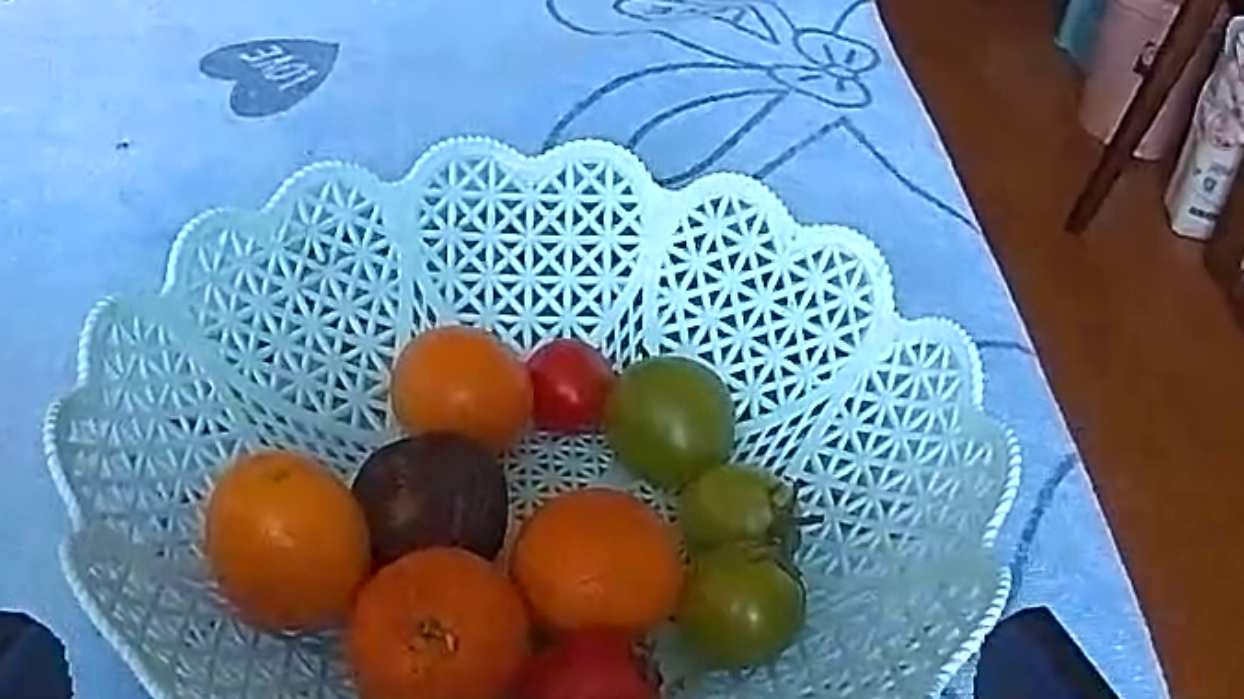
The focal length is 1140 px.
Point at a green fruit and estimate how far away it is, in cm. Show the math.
Location: (672, 425)
Endpoints: (616, 454), (722, 385)
Size in pixels = sqrt((722 - 616)^2 + (454 - 385)^2) = 126 px
Real size ≈ 3.3 cm
Distance from the camera = focal length * real size / size in pixels = 1140 * 3.3 / 126 = 29.9 cm
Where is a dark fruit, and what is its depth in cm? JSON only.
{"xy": [437, 484], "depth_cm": 25.7}
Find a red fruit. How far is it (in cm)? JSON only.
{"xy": [591, 692], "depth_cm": 21.9}
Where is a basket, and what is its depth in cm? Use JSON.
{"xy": [284, 309], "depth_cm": 30.9}
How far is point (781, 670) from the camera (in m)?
0.24
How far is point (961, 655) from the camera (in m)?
0.20
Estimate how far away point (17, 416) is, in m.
0.32
